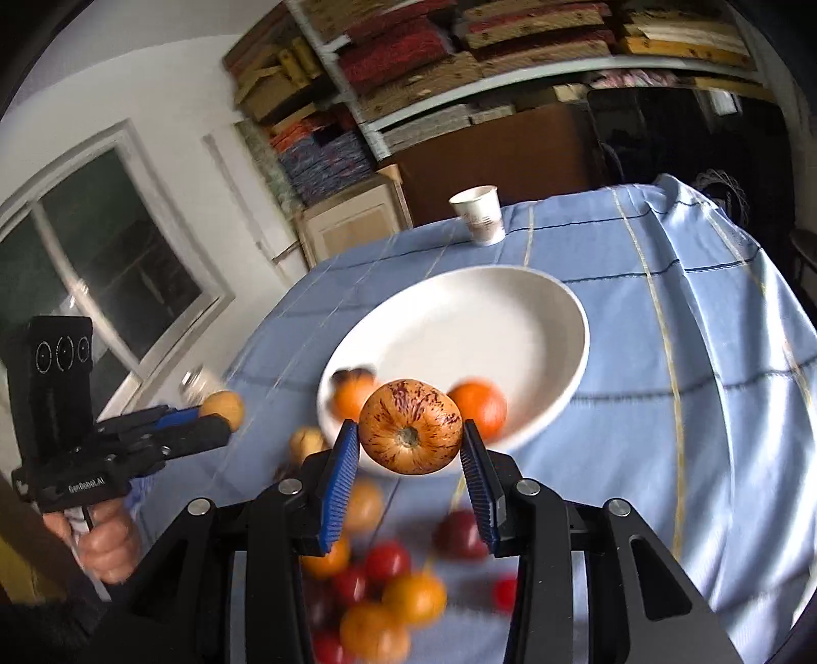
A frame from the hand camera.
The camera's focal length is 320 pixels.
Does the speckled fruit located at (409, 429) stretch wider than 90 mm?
Nope

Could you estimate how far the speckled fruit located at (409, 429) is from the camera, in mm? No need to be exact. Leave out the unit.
115

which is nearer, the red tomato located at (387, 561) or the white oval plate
red tomato

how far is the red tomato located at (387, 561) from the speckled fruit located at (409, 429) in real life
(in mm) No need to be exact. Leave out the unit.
116

